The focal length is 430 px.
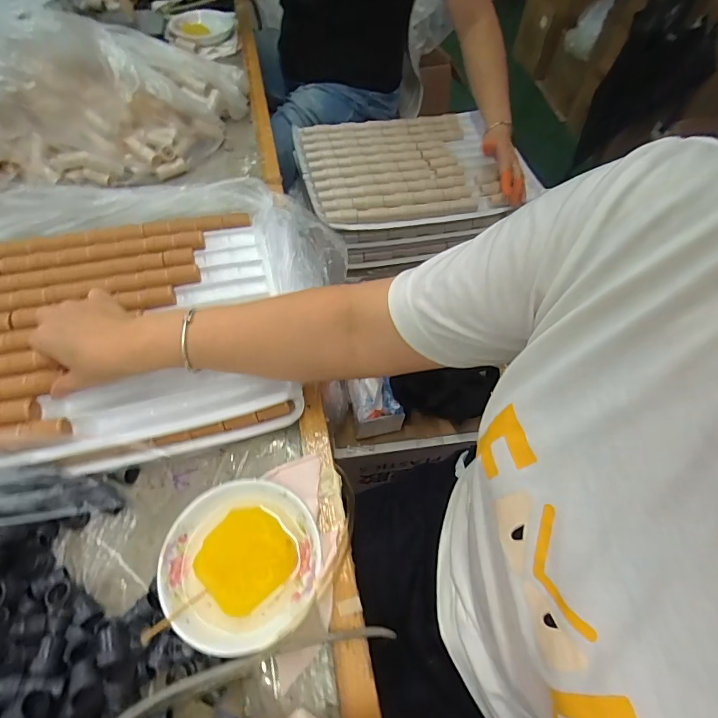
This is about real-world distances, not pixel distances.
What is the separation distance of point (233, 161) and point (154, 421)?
0.480 m

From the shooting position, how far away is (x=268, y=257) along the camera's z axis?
538 mm

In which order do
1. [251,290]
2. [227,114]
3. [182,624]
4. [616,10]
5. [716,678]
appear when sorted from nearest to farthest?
[716,678]
[182,624]
[251,290]
[227,114]
[616,10]

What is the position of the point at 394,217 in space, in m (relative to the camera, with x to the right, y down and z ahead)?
(0.064, -0.256, 0.777)

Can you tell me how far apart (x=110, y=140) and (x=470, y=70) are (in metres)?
0.896

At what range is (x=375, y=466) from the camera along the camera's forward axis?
92.7 centimetres

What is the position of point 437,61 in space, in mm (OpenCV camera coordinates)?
(274, -1040, 1501)

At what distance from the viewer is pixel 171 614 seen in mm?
344

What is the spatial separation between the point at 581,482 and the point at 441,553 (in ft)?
0.750

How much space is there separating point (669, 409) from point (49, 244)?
655 mm

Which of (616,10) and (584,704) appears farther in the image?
(616,10)

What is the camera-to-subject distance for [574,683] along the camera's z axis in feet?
0.706

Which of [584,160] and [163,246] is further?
[584,160]

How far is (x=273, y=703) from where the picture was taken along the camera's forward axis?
1.121 ft

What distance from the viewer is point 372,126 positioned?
909 millimetres

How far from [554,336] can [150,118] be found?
29.05 inches

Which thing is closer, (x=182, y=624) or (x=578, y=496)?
(x=578, y=496)

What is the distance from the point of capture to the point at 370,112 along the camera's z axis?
1051 millimetres

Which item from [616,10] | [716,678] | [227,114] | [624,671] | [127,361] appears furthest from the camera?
[616,10]

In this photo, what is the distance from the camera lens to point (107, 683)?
1.028 ft

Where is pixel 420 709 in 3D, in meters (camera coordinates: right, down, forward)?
(0.057, 0.323, 0.397)

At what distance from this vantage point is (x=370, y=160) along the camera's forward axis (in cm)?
84.6

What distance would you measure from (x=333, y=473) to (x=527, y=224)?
282 mm
